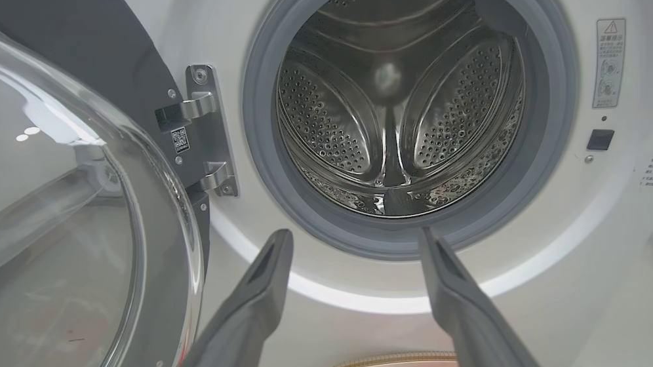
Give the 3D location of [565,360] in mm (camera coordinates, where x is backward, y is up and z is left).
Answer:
(-400, -237, -318)

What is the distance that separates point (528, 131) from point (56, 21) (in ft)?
1.129

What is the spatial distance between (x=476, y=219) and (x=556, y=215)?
0.078 m

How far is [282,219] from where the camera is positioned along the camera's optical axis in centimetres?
33.3

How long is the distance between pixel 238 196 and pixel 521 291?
0.309m

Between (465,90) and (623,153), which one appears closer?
(623,153)

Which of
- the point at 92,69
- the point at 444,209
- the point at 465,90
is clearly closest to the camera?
the point at 92,69

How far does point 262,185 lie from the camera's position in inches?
12.60

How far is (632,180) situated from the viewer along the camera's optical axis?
0.255 m

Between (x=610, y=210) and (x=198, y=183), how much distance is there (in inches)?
14.77

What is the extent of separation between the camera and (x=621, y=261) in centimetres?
30.3

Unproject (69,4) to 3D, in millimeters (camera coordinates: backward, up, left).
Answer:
(-166, 93, 132)

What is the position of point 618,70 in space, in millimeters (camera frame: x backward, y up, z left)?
(-224, 87, -225)

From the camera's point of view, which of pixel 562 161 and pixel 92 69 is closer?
pixel 92 69

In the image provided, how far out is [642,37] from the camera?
209 millimetres

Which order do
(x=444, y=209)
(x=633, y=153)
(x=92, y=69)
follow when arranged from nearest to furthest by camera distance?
(x=92, y=69) < (x=633, y=153) < (x=444, y=209)

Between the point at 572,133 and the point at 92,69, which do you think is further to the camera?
the point at 572,133

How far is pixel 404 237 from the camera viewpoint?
0.331 m

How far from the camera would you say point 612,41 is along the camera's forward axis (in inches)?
8.46

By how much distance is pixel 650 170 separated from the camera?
249 millimetres

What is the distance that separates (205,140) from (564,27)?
11.97 inches

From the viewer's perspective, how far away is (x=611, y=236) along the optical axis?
286 millimetres

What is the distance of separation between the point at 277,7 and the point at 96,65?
0.439ft
